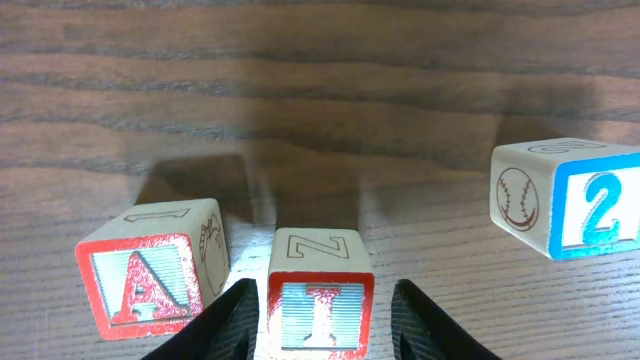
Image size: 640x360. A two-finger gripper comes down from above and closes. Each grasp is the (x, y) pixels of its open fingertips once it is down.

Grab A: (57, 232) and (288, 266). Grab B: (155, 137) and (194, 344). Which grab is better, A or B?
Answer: B

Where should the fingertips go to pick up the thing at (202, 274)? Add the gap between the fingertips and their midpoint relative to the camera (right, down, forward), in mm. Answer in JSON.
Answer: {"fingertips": [[143, 166], [194, 322]], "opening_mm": 57, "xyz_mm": [-51, 23, 108]}

